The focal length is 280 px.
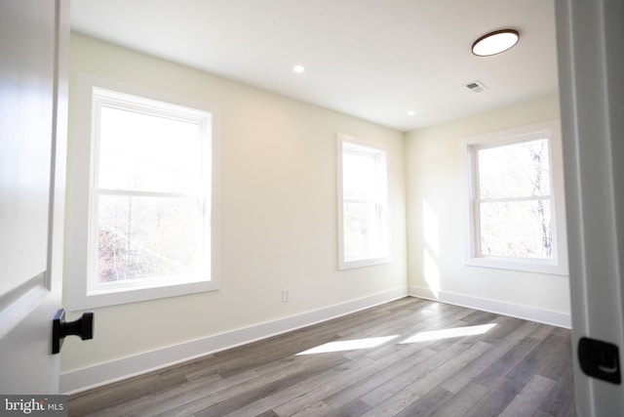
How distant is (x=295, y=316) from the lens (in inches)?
123

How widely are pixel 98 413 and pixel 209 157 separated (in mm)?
1995

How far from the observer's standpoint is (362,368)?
225 cm

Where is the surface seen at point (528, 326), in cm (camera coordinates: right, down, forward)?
(243, 132, 313)

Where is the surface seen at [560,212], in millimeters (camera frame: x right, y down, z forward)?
(2816, 44, 3172)

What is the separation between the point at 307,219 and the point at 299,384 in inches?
67.9

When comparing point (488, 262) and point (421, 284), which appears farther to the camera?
point (421, 284)

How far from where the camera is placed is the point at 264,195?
2.97 metres

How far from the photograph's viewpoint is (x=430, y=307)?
3855 millimetres

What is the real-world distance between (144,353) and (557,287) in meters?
4.24

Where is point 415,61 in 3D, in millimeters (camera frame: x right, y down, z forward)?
(936, -1327, 2520)

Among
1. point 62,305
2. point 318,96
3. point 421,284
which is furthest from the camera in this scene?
point 421,284

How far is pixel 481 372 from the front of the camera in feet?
7.13

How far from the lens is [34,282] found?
1.71ft

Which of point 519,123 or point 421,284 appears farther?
point 421,284

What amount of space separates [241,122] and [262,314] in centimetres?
198

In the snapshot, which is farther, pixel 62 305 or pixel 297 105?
pixel 297 105

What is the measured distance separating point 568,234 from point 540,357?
2.77 m

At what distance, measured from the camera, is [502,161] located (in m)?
3.71

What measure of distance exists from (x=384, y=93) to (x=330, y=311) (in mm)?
2636

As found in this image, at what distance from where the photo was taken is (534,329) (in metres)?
3.04

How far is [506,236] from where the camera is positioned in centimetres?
368

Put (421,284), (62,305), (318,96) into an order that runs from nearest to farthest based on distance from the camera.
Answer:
(62,305) → (318,96) → (421,284)
